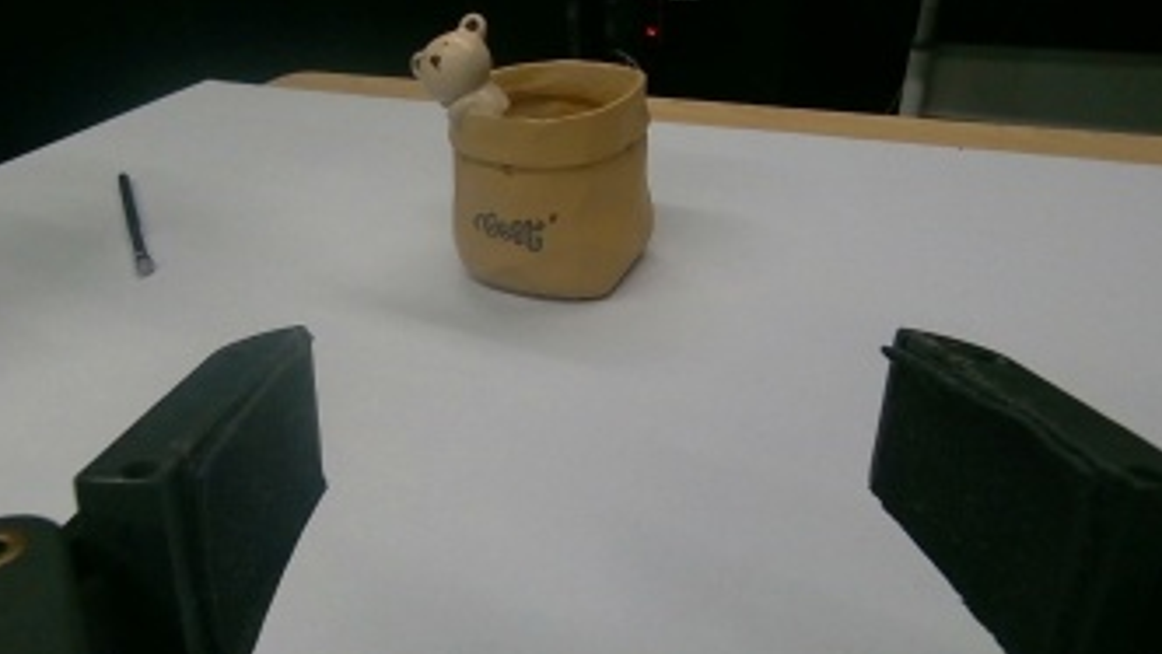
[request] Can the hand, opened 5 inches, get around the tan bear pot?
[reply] yes
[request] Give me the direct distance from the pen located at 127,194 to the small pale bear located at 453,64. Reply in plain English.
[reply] The distance from the pen located at 127,194 to the small pale bear located at 453,64 is 11.1 inches.
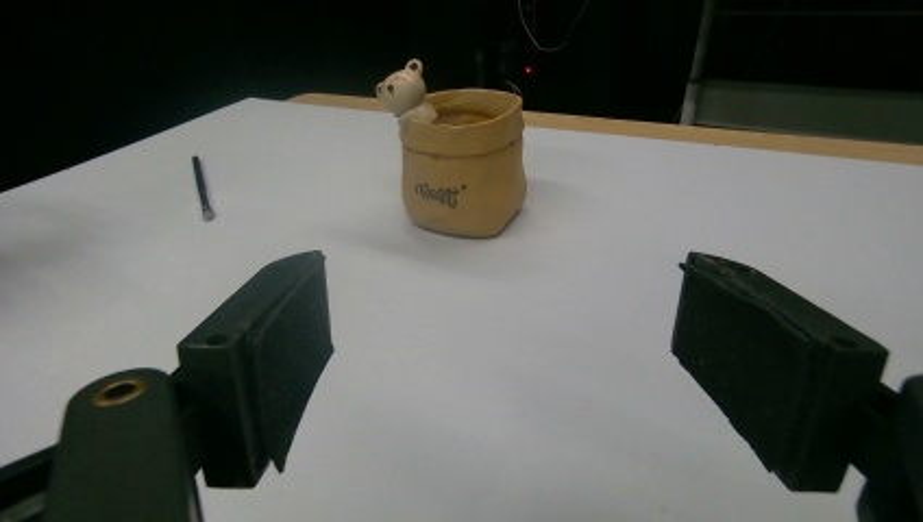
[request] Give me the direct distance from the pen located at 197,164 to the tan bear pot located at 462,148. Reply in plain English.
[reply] The distance from the pen located at 197,164 to the tan bear pot located at 462,148 is 12.8 inches.
